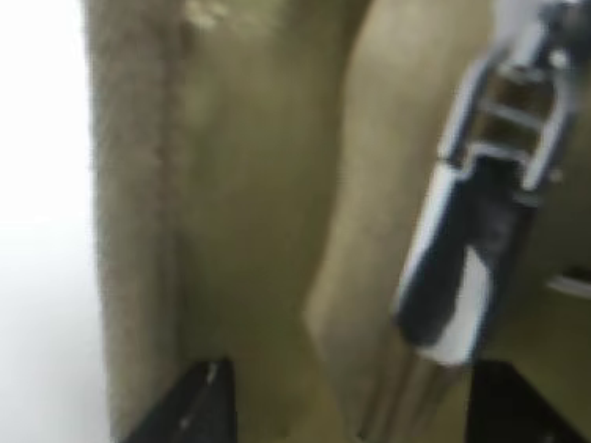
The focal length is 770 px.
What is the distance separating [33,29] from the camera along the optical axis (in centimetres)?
34.5

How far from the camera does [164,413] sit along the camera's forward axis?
0.10 metres

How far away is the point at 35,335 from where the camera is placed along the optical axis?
0.708 ft

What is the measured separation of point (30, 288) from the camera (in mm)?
229

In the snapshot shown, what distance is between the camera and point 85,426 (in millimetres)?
196

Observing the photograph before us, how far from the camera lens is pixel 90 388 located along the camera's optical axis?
205 mm

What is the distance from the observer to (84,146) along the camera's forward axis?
11.25 inches

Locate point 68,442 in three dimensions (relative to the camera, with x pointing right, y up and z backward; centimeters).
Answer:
(-5.5, -5.3, -19.3)

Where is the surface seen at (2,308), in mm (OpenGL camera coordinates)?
(-81, -24, -222)

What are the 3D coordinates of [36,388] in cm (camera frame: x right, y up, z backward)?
(-6.6, -4.3, -20.3)

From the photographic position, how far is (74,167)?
0.28 meters

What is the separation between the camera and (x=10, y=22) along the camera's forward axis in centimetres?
34.5
